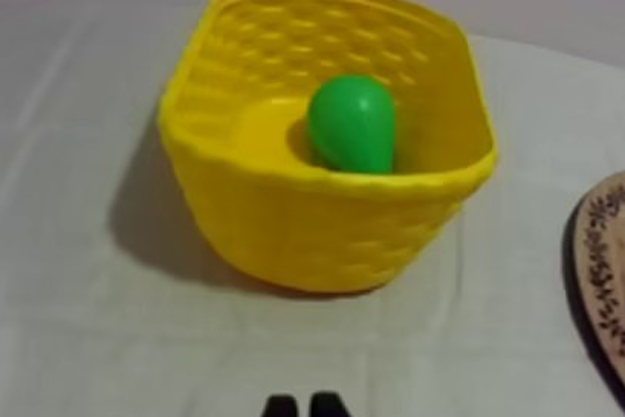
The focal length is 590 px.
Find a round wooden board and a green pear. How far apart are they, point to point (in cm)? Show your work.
Round wooden board: at (616, 341), depth ≈ 36.9 cm
Green pear: at (352, 124), depth ≈ 40.3 cm
Offset across the image ≈ 23.9 cm
Depth offset = 40.3 − 36.9 = 3.4 cm
Total distance = √(offset across the image² + depth offset²) = √(23.9² + 3.4²) = 24.1 cm
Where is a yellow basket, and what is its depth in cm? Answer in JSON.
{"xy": [303, 226], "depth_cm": 31.7}
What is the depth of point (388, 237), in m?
0.329
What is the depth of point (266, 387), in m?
0.334
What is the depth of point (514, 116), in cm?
53.3
